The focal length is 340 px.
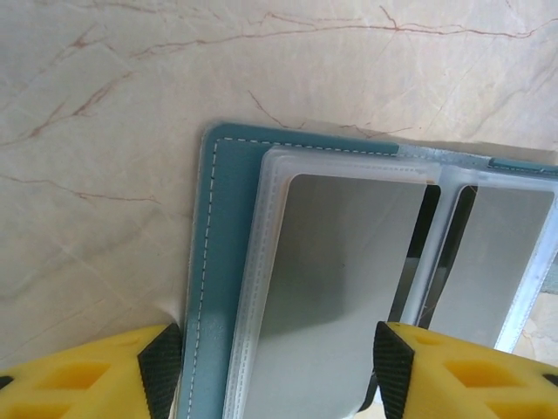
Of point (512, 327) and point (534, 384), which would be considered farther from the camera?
point (512, 327)

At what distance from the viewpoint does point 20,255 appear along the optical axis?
0.069 m

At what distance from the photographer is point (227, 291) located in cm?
9.1

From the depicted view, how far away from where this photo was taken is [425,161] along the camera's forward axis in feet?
0.351

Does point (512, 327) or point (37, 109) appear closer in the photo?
point (37, 109)

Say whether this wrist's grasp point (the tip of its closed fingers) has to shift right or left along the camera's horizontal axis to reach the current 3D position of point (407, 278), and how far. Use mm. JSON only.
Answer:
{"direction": "right", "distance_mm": 44}

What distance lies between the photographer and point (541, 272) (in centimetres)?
15.3

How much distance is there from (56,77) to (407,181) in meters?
0.090

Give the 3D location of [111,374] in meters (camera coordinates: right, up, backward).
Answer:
(-0.031, -0.031, -0.064)

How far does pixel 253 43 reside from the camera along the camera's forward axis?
0.249ft

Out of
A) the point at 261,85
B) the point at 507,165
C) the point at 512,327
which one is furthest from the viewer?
the point at 512,327

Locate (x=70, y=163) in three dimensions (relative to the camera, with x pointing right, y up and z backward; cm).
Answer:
(-4.1, 0.9, -6.8)

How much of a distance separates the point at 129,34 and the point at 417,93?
8.0 cm

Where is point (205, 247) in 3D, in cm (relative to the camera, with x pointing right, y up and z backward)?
(-1.7, -0.9, -8.6)

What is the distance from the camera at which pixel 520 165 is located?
13.5 cm

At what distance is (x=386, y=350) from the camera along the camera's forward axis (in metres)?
0.083

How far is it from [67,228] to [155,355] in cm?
3.4

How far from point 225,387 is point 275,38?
0.095m

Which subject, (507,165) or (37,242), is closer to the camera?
(37,242)

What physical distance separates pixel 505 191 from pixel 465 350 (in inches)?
3.01

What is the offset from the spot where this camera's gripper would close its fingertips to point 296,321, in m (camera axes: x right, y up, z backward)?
(0.006, 0.003, -0.007)

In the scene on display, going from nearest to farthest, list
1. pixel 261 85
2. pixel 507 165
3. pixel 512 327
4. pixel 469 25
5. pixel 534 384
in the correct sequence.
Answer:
pixel 534 384, pixel 261 85, pixel 469 25, pixel 507 165, pixel 512 327

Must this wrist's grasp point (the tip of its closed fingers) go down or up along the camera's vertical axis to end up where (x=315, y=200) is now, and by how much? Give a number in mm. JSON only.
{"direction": "up", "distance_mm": 38}

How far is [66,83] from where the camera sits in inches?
2.49

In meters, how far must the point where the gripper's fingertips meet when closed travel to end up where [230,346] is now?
0.014

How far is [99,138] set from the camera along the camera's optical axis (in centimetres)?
6.9
